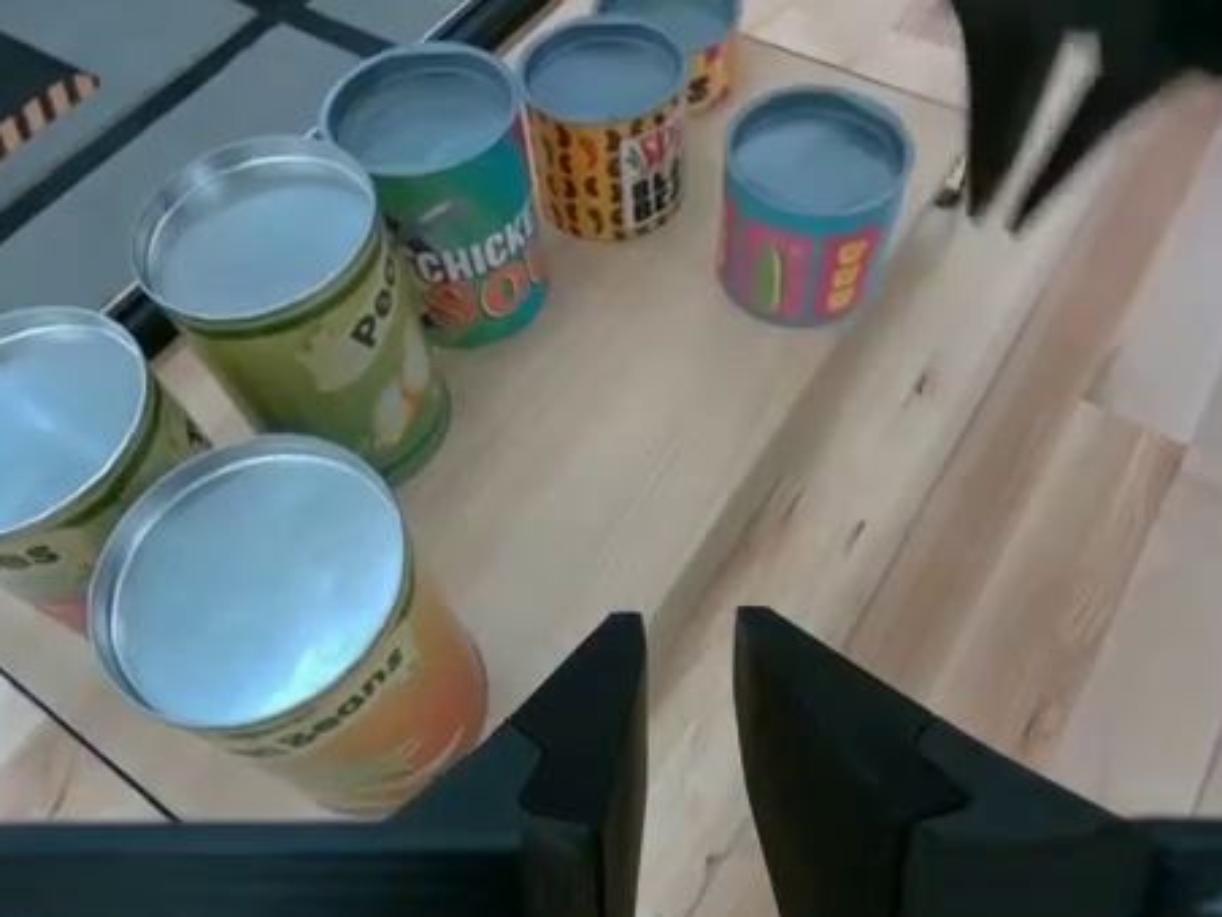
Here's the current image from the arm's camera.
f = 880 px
nearer to lens (the silver-topped can located at (282, 639) / the bluish can located at (817, 150)) ... the silver-topped can
the bluish can located at (817, 150) aperture needed ... 5.7 centimeters
the bluish can located at (817, 150) measured length ... 8.2 centimeters
distance between the bluish can located at (817, 150) and the silver-topped can located at (282, 639) ... 23.9 centimeters
